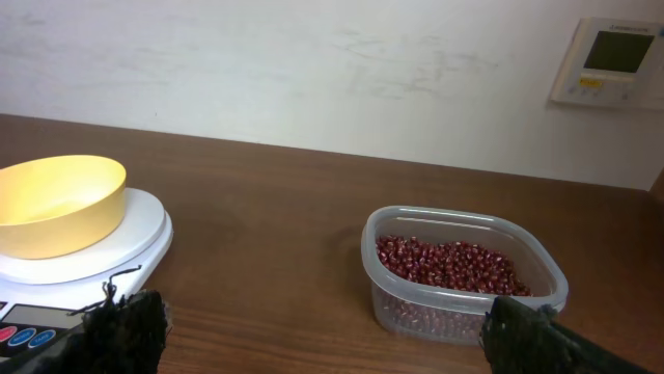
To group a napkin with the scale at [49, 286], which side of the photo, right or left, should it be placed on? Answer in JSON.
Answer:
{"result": "left"}
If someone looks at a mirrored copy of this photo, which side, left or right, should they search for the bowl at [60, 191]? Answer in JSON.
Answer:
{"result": "right"}
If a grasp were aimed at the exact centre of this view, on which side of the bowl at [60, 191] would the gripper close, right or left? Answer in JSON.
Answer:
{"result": "right"}
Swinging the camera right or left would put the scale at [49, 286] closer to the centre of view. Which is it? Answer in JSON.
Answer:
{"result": "left"}
